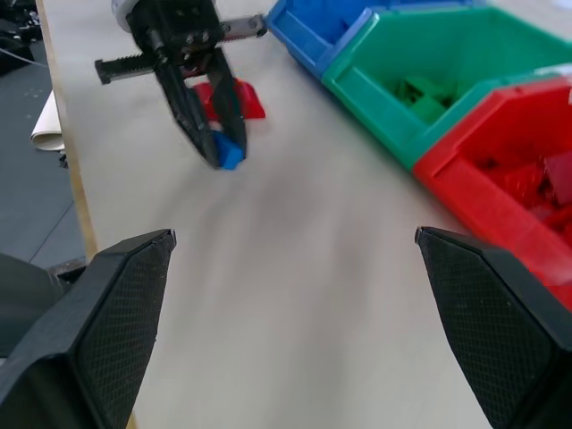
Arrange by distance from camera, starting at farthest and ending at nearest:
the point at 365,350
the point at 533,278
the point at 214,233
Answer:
the point at 214,233 → the point at 365,350 → the point at 533,278

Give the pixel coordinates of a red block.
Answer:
[242, 98]

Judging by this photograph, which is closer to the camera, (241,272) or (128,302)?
(128,302)

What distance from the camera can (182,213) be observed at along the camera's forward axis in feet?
0.74

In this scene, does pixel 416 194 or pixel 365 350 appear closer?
pixel 365 350

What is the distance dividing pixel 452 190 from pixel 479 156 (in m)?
0.04

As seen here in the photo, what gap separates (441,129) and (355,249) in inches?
3.89

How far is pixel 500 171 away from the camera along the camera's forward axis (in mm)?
229

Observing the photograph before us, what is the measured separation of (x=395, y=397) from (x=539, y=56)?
301 mm

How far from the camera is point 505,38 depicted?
311mm

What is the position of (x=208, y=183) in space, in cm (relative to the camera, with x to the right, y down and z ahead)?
(-5.0, -2.1, 24.3)

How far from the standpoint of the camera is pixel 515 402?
0.06 metres

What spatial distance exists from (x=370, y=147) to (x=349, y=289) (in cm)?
13.2

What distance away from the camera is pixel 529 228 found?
19.3cm

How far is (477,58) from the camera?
1.085 ft

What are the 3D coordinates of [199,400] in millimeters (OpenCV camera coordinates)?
(-36, 83, 154)

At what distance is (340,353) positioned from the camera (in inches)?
6.86

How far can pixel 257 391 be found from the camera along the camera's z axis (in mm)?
159
